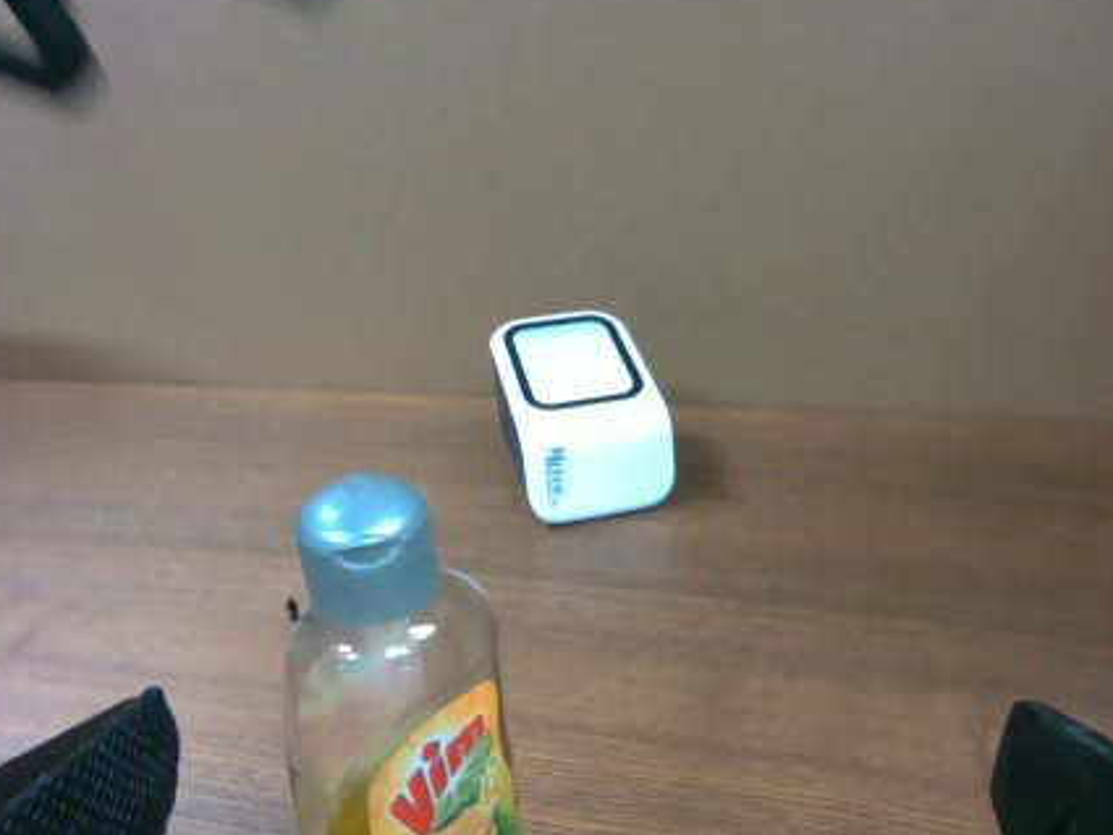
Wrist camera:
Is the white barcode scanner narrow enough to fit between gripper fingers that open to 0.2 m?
Yes.

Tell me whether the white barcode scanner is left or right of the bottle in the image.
right

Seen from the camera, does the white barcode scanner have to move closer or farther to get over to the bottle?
closer

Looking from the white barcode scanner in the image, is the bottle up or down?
down

